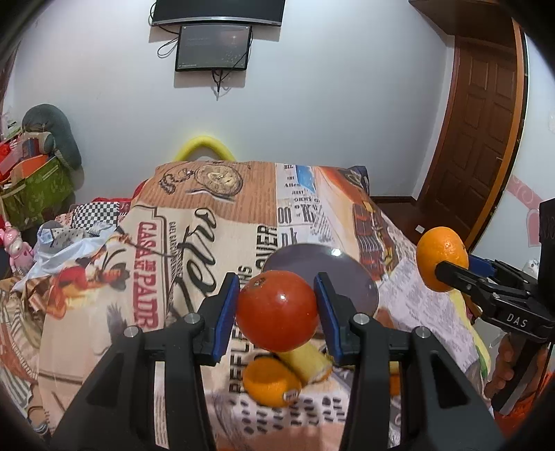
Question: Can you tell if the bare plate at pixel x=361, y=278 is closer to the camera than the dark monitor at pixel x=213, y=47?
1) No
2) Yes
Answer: 2) Yes

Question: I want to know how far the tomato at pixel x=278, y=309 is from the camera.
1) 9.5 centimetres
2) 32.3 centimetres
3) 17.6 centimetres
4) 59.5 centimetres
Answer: 1) 9.5 centimetres

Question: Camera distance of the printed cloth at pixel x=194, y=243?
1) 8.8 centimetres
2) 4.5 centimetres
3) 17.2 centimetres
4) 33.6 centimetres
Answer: 4) 33.6 centimetres

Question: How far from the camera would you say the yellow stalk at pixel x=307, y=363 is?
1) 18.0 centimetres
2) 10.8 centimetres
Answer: 1) 18.0 centimetres

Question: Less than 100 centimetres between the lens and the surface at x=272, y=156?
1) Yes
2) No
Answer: 2) No

